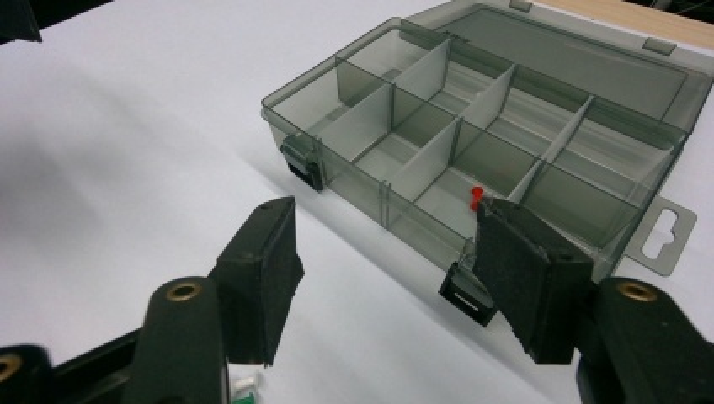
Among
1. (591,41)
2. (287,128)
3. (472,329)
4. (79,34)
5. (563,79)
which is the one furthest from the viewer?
(79,34)

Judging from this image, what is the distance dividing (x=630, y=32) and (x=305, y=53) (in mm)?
271

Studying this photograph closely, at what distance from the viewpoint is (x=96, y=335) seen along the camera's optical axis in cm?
18.1

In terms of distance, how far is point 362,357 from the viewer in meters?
0.169

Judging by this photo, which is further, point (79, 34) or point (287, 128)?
point (79, 34)

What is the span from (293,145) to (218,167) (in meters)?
0.069

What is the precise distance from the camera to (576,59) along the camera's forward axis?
28.9 centimetres

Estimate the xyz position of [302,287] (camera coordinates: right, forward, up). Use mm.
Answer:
(-28, 191, -45)

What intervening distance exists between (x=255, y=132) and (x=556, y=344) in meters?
0.235

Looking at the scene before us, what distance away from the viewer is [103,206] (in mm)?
229

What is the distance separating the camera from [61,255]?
0.209 meters

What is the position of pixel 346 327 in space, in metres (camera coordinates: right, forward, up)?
(-0.005, 0.178, -0.061)

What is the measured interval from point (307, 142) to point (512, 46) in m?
0.213

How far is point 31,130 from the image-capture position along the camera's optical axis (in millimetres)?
274

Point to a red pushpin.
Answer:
(477, 197)

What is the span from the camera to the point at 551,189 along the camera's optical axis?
0.621 feet

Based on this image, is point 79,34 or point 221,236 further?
point 79,34

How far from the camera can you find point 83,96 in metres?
0.296
